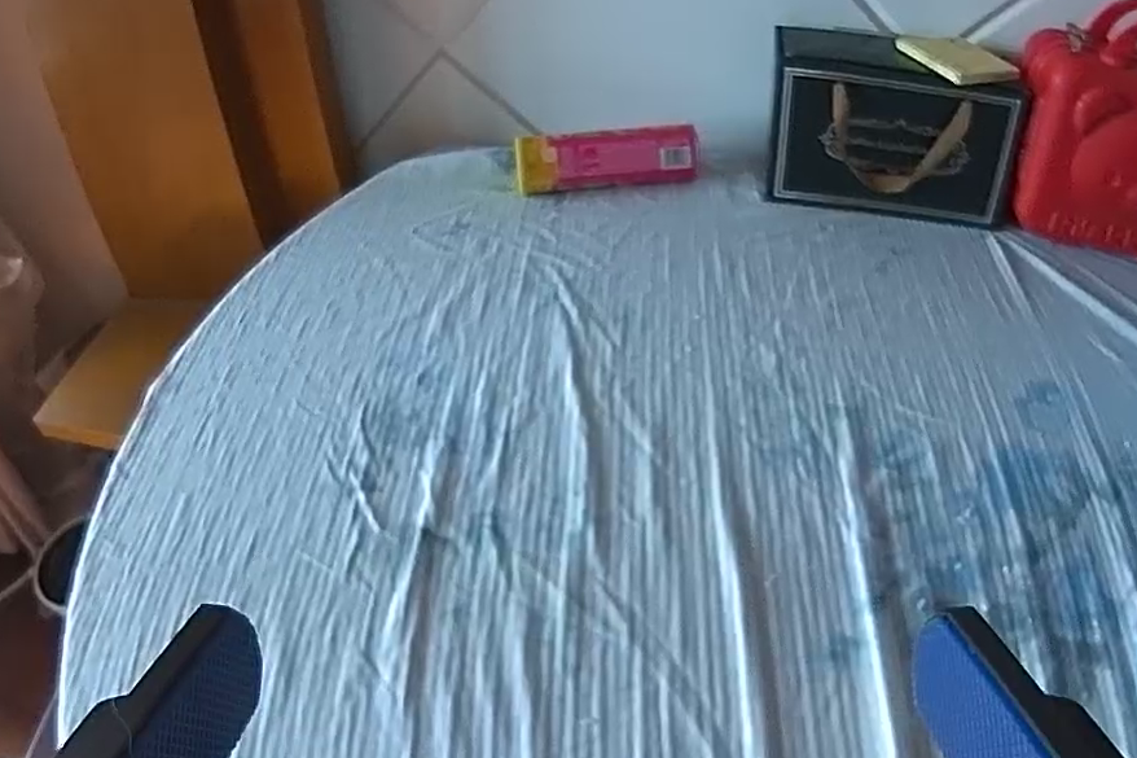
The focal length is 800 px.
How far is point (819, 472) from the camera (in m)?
0.62
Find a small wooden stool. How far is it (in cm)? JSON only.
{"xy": [112, 373], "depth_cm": 102.8}
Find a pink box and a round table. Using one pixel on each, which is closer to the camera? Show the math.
Pink box: pixel (605, 160), depth ≈ 90.1 cm
Round table: pixel (605, 530), depth ≈ 58.9 cm
Comparison: 58.9 < 90.1
Closer: round table
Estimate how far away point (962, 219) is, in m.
0.86
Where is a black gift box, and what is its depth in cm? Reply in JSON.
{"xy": [890, 141], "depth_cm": 81.2}
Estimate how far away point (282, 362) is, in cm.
74.2
